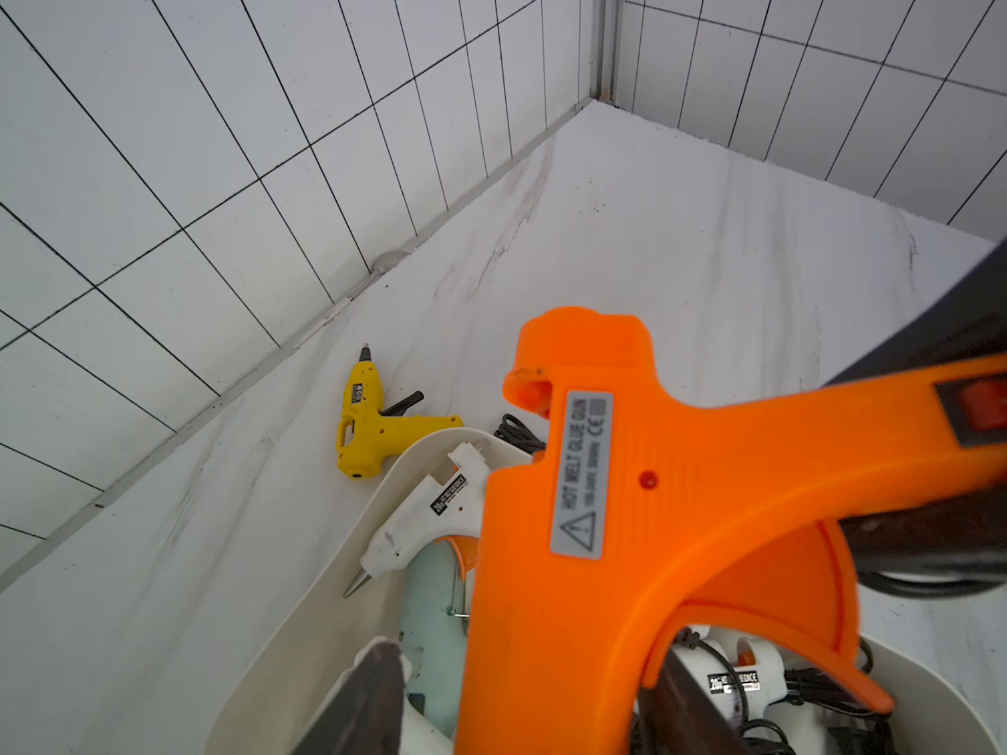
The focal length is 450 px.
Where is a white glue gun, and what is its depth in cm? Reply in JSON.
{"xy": [439, 510], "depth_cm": 29.1}
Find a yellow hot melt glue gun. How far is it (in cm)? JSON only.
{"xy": [385, 432], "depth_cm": 37.8}
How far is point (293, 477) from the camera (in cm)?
39.7
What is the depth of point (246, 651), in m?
0.332
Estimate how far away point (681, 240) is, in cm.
48.7
